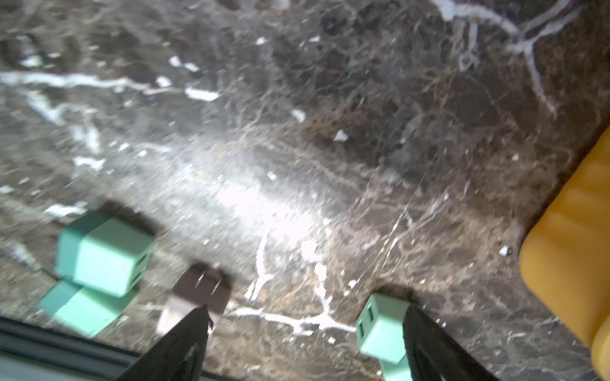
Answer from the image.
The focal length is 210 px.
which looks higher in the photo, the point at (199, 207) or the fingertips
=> the point at (199, 207)
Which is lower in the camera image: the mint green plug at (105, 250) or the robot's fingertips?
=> the robot's fingertips
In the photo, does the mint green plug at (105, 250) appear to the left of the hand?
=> yep
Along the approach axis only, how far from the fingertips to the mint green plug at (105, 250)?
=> 4.3 cm
